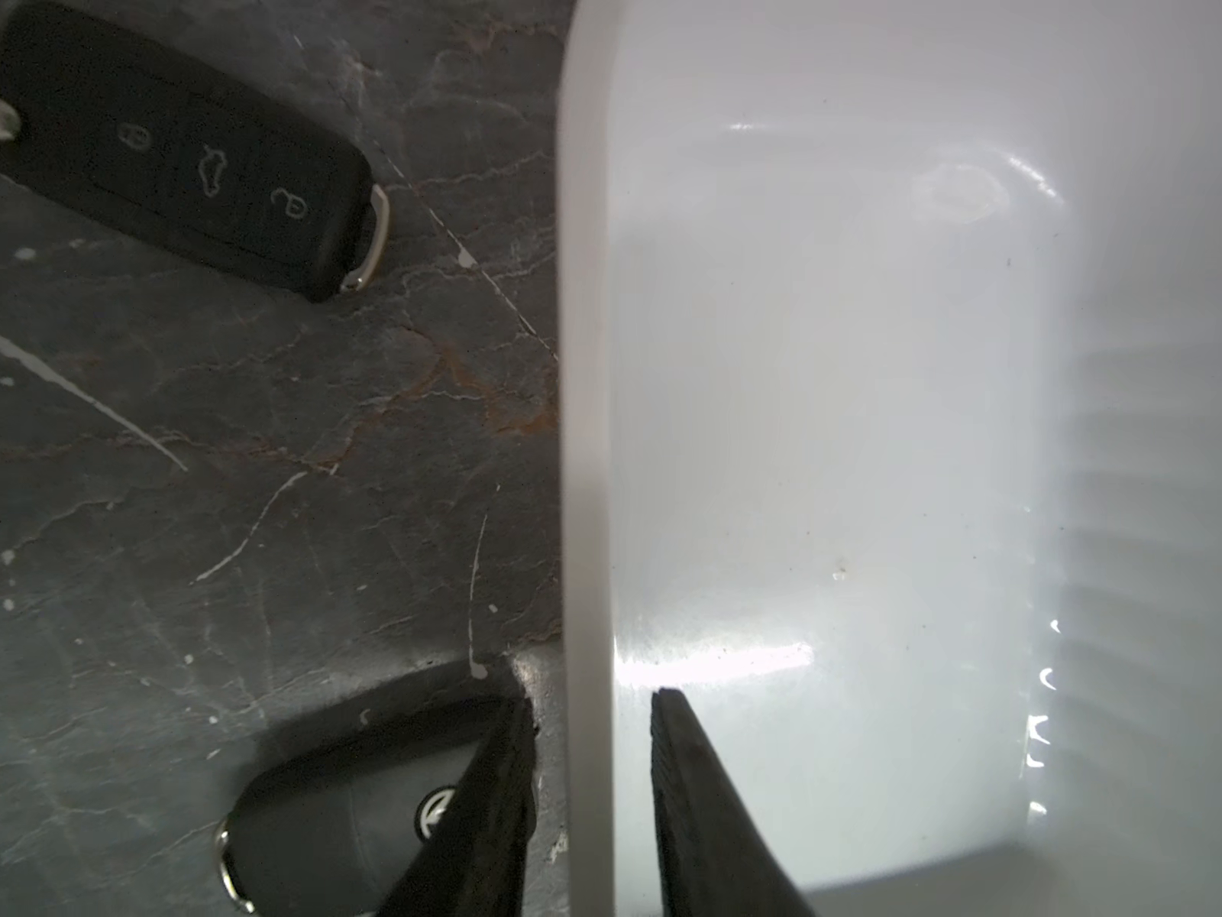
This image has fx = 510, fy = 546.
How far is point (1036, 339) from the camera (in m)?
0.140
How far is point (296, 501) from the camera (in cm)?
11.8
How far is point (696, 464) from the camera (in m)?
0.128
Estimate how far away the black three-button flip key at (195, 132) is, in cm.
9.2
